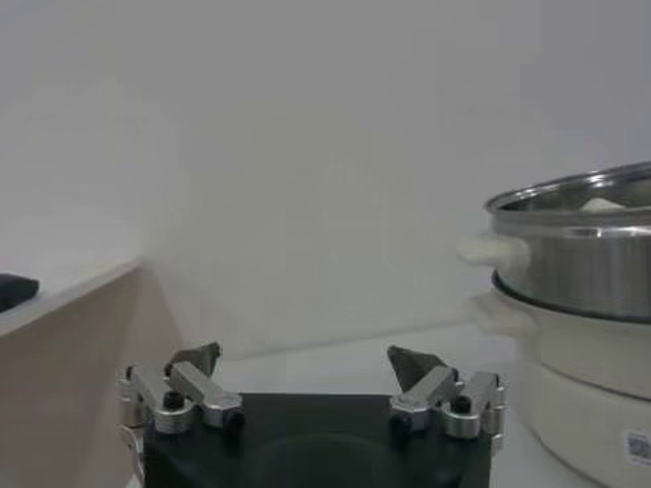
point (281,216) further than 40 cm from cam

Yep

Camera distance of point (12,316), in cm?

42.6

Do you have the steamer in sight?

Yep

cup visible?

Nope

